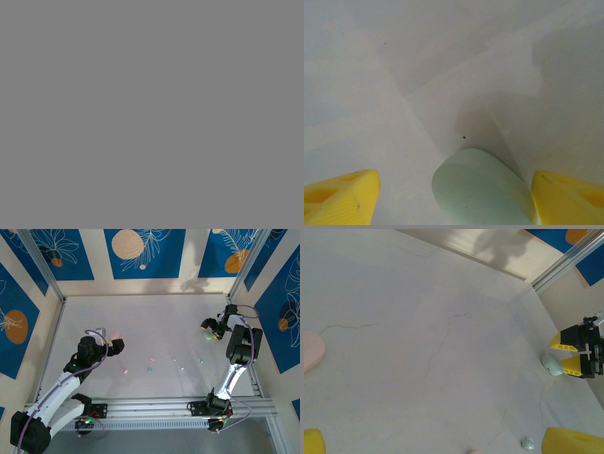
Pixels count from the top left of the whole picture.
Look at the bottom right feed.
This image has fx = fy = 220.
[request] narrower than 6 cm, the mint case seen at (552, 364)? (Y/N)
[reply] Y
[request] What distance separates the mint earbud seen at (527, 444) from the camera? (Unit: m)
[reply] Depth: 0.372 m.
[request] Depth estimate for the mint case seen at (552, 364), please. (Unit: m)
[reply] It's roughly 0.539 m from the lens.
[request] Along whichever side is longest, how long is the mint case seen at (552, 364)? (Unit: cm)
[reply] Maybe 6.3 cm.
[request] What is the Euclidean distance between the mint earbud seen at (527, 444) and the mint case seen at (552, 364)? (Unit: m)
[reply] Estimated: 0.252 m.
